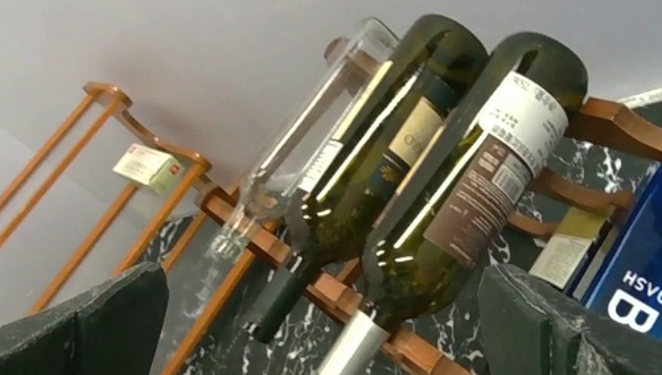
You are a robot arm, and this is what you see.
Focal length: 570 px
1. How far from the camera would you say the point at column 198, row 5 is? Report lengths in centimetres.
73.8 centimetres.
2. How far from the camera would you say the point at column 266, row 36 is? Report lengths in centimetres.
75.6 centimetres.
3. How far from the camera would you say the point at column 266, row 46 is? Report lengths in centimetres.
76.9 centimetres.
